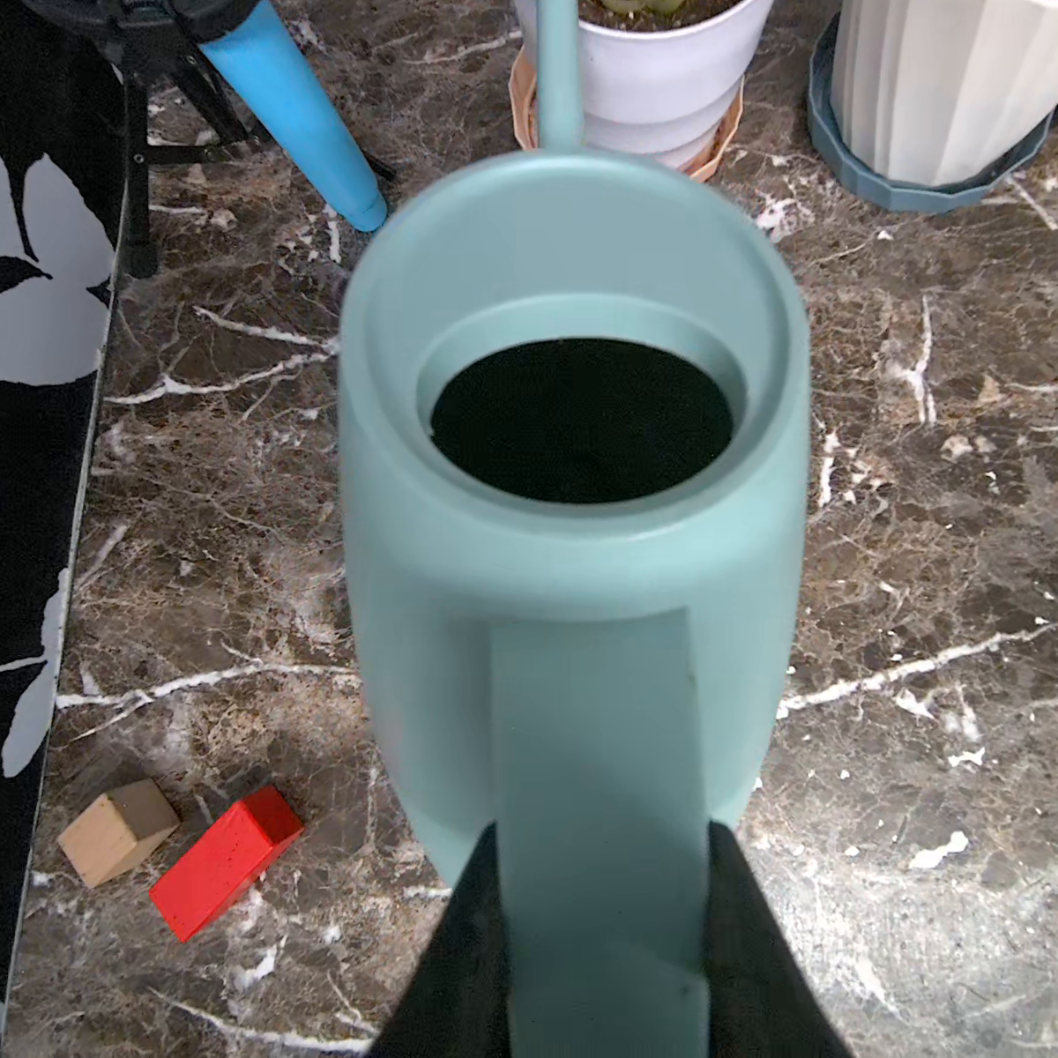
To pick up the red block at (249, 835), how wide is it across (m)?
Around 0.031 meters, I'd say.
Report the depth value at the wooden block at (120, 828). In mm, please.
About 279 millimeters.
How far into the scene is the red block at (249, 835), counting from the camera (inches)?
10.9 inches.
